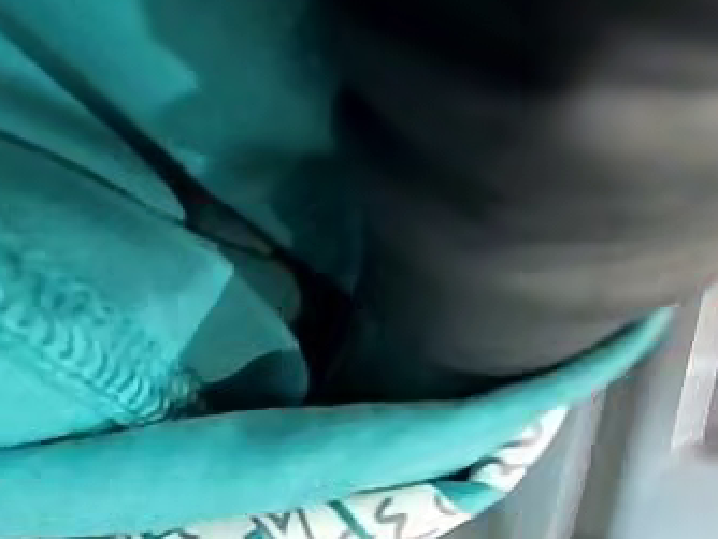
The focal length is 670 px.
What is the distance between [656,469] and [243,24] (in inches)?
8.84

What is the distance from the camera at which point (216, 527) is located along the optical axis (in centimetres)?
8.1

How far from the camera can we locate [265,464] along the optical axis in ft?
0.236

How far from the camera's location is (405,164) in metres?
0.064

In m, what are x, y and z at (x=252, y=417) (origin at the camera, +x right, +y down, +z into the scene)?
(-0.012, 0.017, 0.076)

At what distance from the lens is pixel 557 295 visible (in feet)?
0.228

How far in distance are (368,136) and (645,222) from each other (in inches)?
1.05

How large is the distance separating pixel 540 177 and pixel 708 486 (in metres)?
0.212

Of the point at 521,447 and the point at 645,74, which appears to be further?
the point at 521,447

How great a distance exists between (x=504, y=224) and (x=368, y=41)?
21mm

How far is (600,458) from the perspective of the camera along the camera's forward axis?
0.817ft

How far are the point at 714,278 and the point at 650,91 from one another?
3.1 centimetres

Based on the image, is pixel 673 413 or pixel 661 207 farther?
pixel 673 413

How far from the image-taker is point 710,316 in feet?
0.824

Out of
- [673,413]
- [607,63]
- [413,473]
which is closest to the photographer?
[607,63]

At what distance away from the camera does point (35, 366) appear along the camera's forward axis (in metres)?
0.067

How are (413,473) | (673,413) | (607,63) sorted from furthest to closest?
(673,413)
(413,473)
(607,63)

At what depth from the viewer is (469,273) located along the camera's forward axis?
0.068 m

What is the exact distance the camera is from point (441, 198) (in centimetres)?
6.4

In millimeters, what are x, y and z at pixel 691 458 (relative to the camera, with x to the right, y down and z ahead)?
(109, 64, 237)

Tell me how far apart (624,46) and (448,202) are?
18mm

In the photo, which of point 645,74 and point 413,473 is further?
point 413,473

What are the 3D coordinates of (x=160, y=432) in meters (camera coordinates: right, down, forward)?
(-0.023, 0.019, 0.074)
